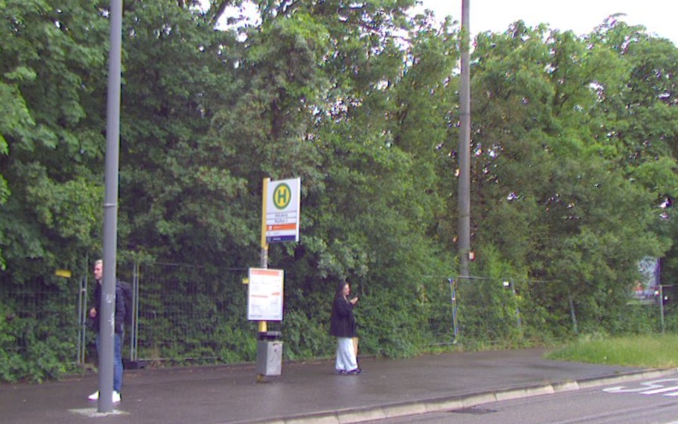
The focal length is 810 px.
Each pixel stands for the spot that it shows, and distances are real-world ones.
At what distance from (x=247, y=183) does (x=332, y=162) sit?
2185mm

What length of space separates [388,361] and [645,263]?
17.4 meters

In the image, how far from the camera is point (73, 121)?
15.1 metres

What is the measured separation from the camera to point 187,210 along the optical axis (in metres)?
14.8

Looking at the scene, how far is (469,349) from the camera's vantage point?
22.0 metres

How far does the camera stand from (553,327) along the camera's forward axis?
2698cm

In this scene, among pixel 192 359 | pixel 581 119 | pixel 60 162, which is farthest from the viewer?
pixel 581 119

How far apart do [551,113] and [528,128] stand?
3.86ft

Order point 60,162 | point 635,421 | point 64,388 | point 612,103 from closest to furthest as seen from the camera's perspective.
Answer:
point 635,421 → point 64,388 → point 60,162 → point 612,103

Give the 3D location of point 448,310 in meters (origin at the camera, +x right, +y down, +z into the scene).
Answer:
(3.00, 2.67, 23.06)

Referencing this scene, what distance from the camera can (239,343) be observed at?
54.5 ft

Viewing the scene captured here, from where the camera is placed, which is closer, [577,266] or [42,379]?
[42,379]

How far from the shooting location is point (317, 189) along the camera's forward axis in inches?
694

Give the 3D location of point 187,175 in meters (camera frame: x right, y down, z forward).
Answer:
(-2.81, -0.65, 14.83)

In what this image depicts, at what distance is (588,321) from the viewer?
27.8 m

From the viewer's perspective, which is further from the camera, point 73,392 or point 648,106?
point 648,106

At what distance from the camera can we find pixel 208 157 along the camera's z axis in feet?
54.7

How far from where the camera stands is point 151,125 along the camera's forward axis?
52.2ft

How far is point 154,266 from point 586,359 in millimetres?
10645

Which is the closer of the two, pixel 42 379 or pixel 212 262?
pixel 42 379

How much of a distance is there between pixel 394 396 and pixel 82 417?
4.83 metres

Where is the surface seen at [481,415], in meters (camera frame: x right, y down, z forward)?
(1.97, 2.75, 11.51)

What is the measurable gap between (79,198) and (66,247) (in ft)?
3.02
